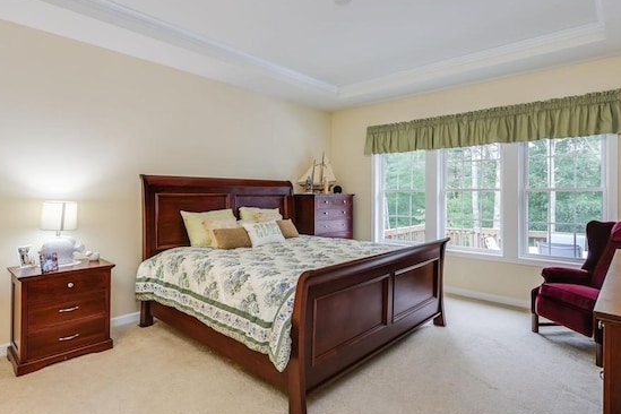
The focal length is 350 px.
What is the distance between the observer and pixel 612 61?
3436 mm

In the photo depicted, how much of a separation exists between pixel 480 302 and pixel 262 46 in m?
3.84

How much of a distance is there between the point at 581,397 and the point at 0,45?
4935mm

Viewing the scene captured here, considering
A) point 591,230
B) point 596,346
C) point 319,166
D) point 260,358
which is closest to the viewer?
point 260,358

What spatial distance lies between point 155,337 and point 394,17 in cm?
357

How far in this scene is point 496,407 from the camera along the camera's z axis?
2.16 m

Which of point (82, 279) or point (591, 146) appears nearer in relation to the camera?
point (82, 279)

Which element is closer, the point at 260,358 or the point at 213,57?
the point at 260,358

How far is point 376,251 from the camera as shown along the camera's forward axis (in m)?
3.23

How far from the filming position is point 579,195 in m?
3.75

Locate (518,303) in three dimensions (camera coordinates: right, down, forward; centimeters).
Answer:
(242, 112, 409)

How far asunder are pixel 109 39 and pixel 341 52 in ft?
7.37

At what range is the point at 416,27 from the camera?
3.24 m

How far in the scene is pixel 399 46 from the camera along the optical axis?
3671 mm

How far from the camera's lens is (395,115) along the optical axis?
5130 mm

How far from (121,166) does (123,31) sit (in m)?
1.26

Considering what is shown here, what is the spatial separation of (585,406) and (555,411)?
0.21 meters

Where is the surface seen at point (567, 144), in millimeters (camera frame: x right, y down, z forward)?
(2823, -692, 3820)

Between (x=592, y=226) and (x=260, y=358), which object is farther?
(x=592, y=226)

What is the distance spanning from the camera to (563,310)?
2955mm

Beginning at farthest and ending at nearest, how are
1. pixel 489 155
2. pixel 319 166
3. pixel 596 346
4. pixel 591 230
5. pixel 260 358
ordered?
pixel 319 166 → pixel 489 155 → pixel 591 230 → pixel 596 346 → pixel 260 358

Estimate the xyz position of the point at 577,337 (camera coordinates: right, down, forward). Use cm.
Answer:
(242, 118, 319)

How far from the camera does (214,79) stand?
4.25m
